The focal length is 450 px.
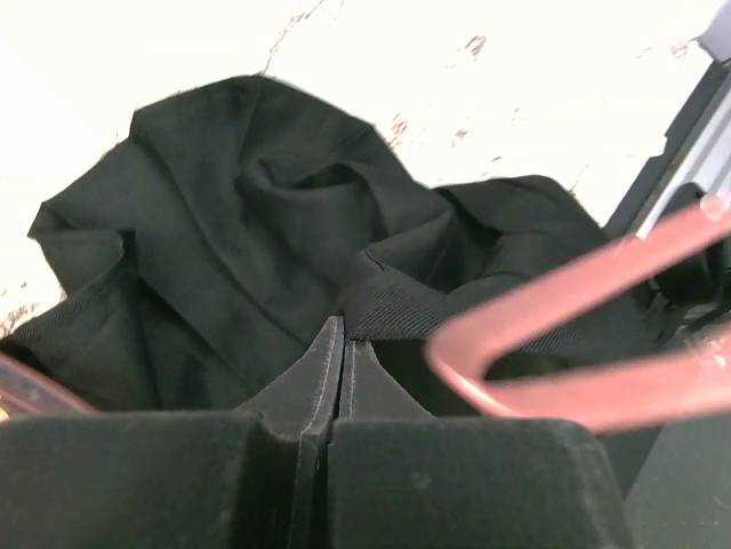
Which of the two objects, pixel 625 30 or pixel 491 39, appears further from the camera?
pixel 625 30

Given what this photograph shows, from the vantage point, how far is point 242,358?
0.967 feet

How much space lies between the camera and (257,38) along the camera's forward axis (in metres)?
0.359

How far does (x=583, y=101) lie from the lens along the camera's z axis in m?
0.431

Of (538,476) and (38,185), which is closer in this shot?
(538,476)

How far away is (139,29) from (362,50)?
17.5 centimetres

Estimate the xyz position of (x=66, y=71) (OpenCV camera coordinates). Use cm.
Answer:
(-21.8, -15.1, 32.0)

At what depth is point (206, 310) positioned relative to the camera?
0.977ft

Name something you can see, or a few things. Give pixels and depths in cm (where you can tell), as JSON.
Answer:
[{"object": "ribbed waistband", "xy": [394, 307], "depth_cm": 14.1}, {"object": "hanger", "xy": [548, 295]}]

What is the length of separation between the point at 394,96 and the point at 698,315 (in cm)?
34.6

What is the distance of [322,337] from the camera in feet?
0.413

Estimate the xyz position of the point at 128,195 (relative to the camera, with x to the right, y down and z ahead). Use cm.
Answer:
(-17.2, -6.1, 31.9)

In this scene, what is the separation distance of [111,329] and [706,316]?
48.5 centimetres

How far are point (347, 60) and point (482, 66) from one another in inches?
5.00

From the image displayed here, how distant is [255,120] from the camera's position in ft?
1.107

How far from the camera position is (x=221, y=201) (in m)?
0.316

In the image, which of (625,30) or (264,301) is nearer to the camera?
(264,301)

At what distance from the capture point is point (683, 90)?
0.466 meters
